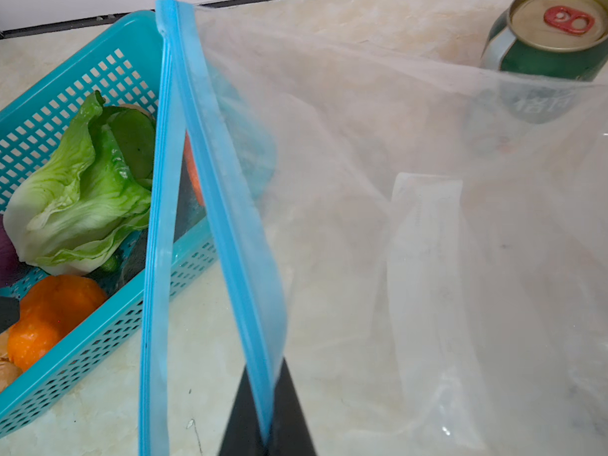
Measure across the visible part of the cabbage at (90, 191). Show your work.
Real size ≈ 9.3 cm
Edges: (49, 160), (139, 229)
Apparent size = √((139 - 49)² + (229 - 160)²) = 113 px
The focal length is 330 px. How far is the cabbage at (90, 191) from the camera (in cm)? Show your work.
Distance from the camera = focal length · real size / apparent size = 330 · 9.3 / 113 = 27.2 cm
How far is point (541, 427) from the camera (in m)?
0.209
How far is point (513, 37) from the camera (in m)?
0.205
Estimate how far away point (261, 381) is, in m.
0.078
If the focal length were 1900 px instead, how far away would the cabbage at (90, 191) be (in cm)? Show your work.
Distance from the camera = focal length · real size / apparent size = 1900 · 9.3 / 113 = 156.4 cm
